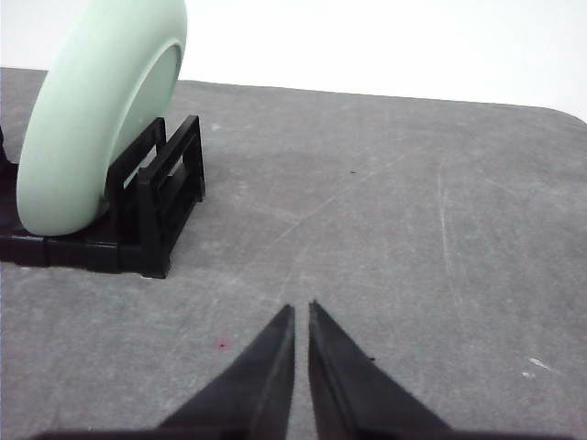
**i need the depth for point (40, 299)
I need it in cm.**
~26.9 cm

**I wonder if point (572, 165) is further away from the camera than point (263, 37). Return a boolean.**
False

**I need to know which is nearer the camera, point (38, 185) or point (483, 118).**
Point (38, 185)

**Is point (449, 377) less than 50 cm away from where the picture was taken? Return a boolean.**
True

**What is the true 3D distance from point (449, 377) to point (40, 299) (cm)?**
~25.8 cm

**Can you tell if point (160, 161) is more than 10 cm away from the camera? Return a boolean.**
True

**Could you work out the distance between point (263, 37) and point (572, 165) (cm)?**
~46.3 cm

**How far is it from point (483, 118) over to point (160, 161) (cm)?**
~51.1 cm

